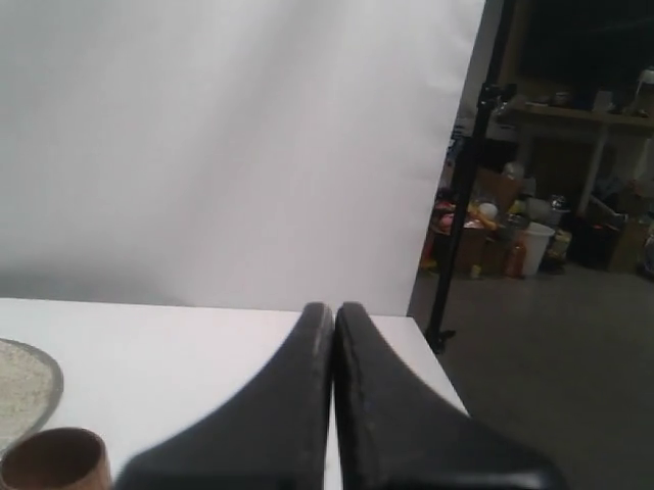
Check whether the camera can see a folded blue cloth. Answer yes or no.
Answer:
no
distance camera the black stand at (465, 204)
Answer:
Estimated at 0.845 metres.
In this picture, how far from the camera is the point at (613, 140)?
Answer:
Roughly 4.170 metres from the viewpoint.
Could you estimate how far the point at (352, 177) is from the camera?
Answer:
Its depth is about 0.726 metres.
